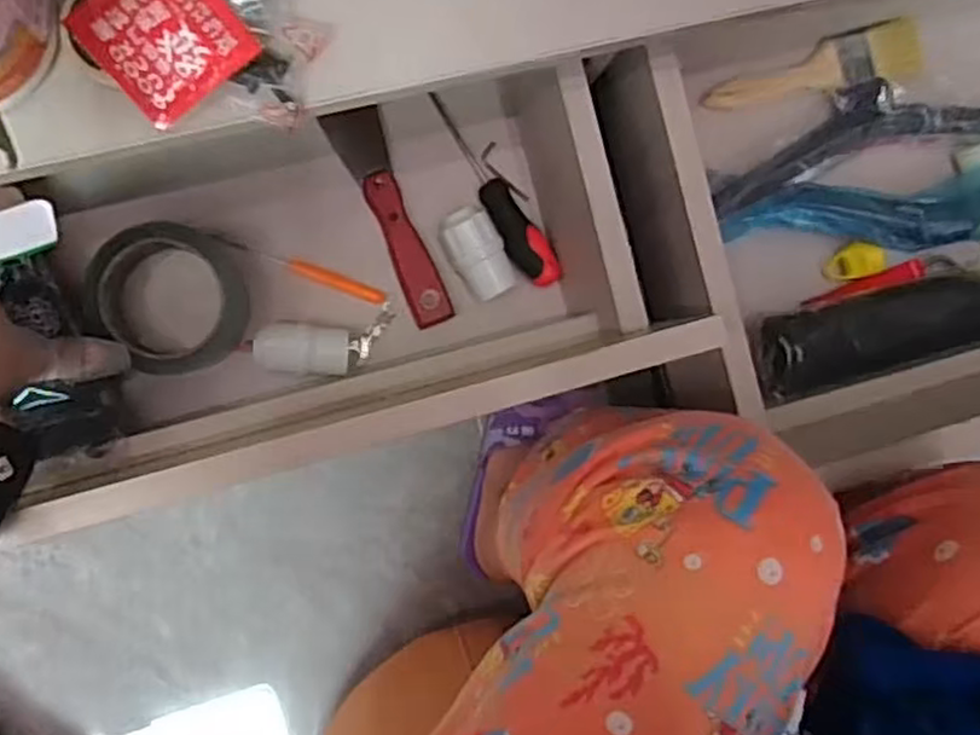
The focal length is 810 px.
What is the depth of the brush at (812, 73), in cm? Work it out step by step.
Edge pixels: (700, 103), (922, 47)
Real size parallel to the image plane ≈ 18.0 cm
Size in the image = √((922 − 700)² + (103 − 47)²) = 229 px
Distance from the camera = focal length × real size ÷ size in the image = 810 × 18.0 ÷ 229 = 63.7 cm
